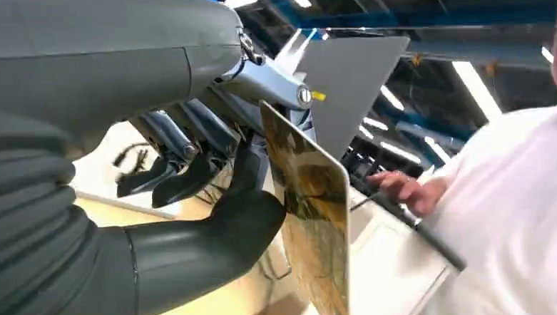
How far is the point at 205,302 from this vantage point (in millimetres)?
420

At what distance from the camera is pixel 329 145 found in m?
0.562

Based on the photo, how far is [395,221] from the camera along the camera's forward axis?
0.420 m

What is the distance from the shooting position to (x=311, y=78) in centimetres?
70.8

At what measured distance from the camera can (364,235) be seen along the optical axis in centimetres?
41.2
